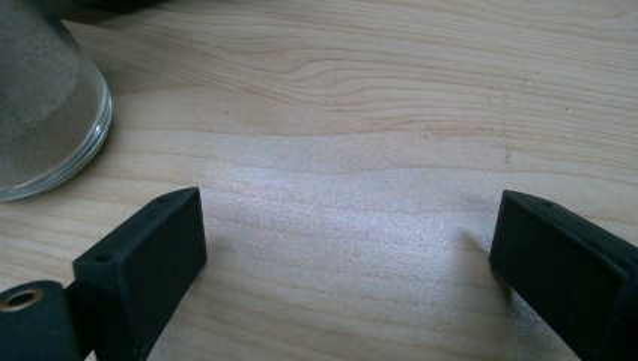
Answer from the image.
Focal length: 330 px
Checking: how far is pixel x=244, y=316 from my camera right now? Use meters. Answer: The z-distance from the camera to pixel x=244, y=316 is 0.055 meters.
Depth of pixel x=388, y=175 from the viewer? Use meters. Answer: In camera coordinates, pixel x=388, y=175 has a depth of 0.067 meters.
What depth would a depth sensor at the camera report for pixel x=432, y=17? Use meters. Answer: By my estimate, pixel x=432, y=17 is 0.090 meters from the camera.
What is the distance between the camera and pixel x=154, y=48? Use meters. Answer: The range from the camera to pixel x=154, y=48 is 0.085 meters.
